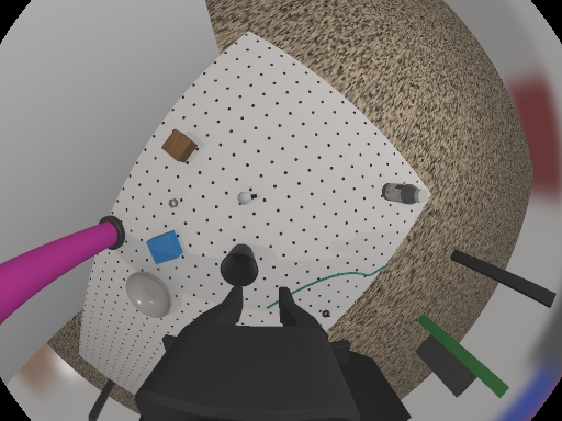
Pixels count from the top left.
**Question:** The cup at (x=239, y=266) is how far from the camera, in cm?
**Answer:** 44.0 cm.

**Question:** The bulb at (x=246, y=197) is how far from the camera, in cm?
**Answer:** 41.2 cm.

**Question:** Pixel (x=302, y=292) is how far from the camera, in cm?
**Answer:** 48.9 cm.

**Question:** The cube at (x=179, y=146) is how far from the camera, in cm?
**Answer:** 35.7 cm.

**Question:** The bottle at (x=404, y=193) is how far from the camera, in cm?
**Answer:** 38.5 cm.

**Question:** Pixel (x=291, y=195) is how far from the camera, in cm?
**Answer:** 44.8 cm.

